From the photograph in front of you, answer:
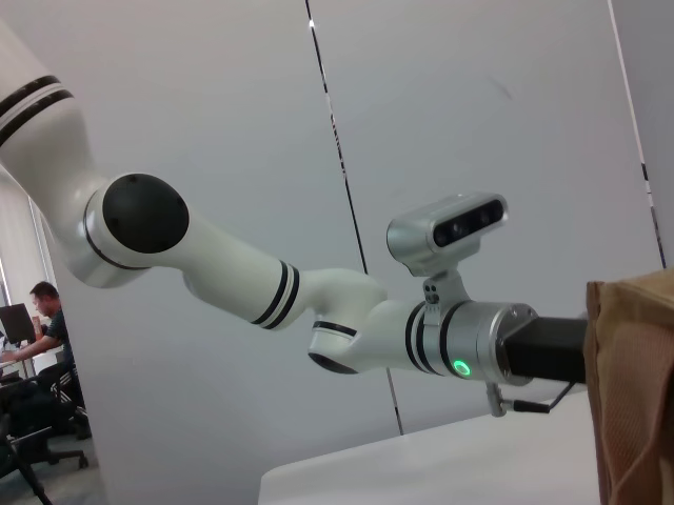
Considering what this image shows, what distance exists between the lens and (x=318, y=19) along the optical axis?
0.867 metres

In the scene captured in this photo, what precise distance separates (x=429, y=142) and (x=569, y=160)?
0.661 ft

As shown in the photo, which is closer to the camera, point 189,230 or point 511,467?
point 189,230

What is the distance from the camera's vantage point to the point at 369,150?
34.55 inches

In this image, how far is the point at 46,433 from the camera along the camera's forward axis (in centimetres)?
402.3

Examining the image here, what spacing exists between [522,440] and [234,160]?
1.671 ft

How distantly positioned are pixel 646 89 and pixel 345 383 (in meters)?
0.576

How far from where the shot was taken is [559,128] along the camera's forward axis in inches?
35.50

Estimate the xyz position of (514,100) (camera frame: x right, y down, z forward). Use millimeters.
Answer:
(237, -214, 894)

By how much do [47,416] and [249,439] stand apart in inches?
151.34

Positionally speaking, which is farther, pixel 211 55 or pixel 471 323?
pixel 211 55

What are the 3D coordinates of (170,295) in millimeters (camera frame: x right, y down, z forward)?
(-231, 55, 849)

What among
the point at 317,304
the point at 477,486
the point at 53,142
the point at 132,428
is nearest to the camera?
the point at 53,142

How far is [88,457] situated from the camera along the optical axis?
3.876 meters

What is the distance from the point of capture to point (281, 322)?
0.557 m

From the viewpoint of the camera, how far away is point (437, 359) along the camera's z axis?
50.0cm

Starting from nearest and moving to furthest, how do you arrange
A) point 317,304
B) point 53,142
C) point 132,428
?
point 53,142, point 317,304, point 132,428

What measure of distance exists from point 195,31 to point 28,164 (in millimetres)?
461

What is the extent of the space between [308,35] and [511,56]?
0.927 ft

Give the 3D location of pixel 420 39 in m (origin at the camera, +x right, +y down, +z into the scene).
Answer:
(0.105, -0.295, 0.880)

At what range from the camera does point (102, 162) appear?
840 mm

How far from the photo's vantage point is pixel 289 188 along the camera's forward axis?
86.8 centimetres
